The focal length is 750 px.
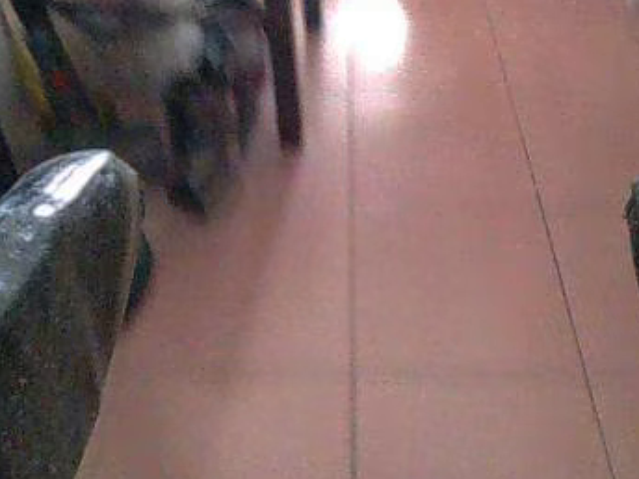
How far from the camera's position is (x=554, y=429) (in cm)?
84.9

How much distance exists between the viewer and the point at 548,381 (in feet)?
2.896

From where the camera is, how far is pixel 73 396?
0.081 m

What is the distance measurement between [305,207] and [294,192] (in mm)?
34

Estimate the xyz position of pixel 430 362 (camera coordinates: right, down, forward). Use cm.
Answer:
(13.1, 14.4, 90.0)

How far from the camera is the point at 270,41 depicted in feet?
3.262

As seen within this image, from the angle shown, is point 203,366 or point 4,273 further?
point 203,366

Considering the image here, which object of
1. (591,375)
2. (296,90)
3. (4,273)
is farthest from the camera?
(296,90)

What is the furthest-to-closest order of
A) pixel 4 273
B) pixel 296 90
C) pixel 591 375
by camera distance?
1. pixel 296 90
2. pixel 591 375
3. pixel 4 273

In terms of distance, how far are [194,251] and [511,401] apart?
1.453 ft

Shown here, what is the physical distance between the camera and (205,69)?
0.975 metres

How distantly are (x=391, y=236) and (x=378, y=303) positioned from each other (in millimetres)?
112

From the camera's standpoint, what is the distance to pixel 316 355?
0.907 metres

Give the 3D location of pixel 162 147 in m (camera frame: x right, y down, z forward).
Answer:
(-0.228, -0.135, 1.095)

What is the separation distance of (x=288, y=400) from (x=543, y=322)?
1.067 ft

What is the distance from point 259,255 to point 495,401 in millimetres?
350

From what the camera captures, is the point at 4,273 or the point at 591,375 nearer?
the point at 4,273

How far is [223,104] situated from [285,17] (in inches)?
5.60

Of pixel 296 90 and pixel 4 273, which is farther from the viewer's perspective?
pixel 296 90

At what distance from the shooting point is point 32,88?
115.5 centimetres

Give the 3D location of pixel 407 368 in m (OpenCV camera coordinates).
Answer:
(0.104, 0.150, 0.896)

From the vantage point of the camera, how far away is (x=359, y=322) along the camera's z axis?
935mm

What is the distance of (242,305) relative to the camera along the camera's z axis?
95.2 cm
